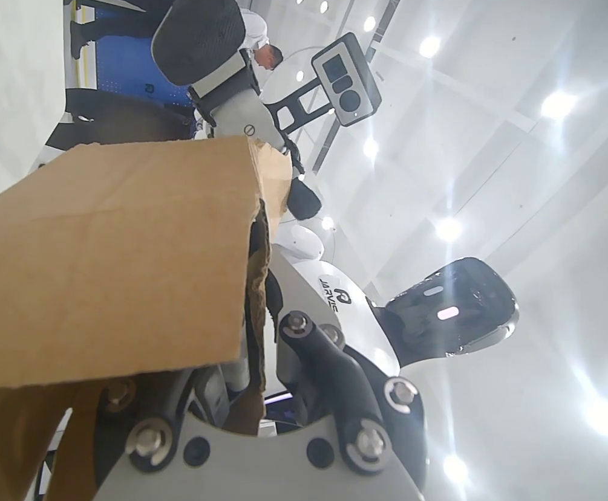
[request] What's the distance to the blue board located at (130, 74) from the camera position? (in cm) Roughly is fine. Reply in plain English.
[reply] The z-distance from the camera to the blue board located at (130, 74) is 253 cm.
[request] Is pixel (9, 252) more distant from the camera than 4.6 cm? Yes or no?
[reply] yes
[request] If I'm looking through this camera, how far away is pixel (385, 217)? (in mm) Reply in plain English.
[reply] The distance from the camera to pixel (385, 217) is 4855 mm.
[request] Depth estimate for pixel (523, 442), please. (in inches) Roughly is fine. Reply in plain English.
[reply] The distance between the lens and pixel (523, 442) is 130 in.
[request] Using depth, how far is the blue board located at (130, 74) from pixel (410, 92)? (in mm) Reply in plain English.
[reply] Between the blue board located at (130, 74) and pixel (410, 92), the distance is 3902 mm.
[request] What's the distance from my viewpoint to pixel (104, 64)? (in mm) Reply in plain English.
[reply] From the lens, pixel (104, 64) is about 2411 mm away.
